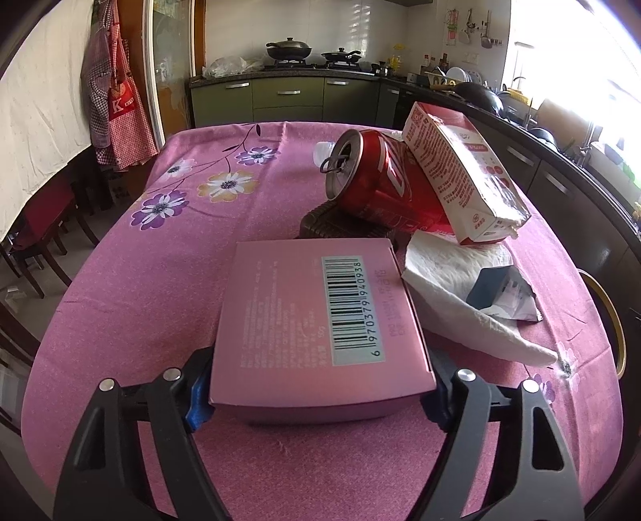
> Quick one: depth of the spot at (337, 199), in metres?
Roughly 0.155 metres.
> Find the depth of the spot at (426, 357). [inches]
About 3.0 inches.
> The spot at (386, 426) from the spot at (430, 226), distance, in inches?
About 5.2 inches, straight-line.
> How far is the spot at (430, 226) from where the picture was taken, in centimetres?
About 15.9 centimetres.
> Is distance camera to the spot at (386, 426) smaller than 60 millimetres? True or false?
False.
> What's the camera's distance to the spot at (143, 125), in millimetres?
That's 756 millimetres.
